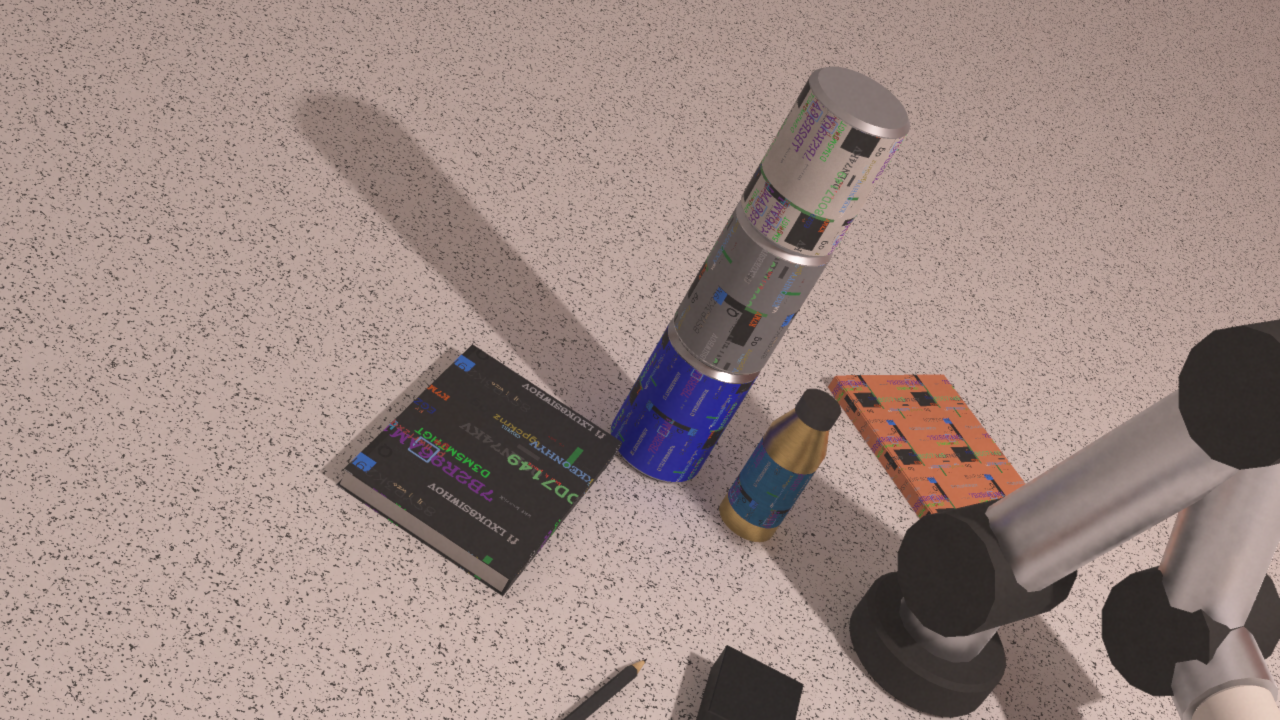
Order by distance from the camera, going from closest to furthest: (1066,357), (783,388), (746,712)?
(746,712) < (783,388) < (1066,357)

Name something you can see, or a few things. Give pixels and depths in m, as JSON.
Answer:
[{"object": "bottle", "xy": [780, 467], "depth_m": 1.405}]

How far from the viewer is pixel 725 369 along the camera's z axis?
1.39 meters

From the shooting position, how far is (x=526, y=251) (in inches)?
63.15

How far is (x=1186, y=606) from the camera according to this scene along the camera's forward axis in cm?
130.4

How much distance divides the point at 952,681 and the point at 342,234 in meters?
0.56

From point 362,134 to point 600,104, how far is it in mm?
288

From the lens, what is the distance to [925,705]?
1375 mm

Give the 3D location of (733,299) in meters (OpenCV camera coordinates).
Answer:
(0.064, -0.041, 1.354)

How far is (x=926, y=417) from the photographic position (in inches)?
64.86

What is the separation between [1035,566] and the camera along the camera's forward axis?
4.297 feet

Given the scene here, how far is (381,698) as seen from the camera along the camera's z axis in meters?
1.18

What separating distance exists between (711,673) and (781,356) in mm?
404

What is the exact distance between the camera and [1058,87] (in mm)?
2344

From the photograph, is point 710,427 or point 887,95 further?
point 710,427

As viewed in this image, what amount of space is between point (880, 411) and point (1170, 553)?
1.202 feet

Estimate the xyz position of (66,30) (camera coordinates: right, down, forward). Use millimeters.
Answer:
(-451, -259, 1561)

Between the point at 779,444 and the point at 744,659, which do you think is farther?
the point at 779,444
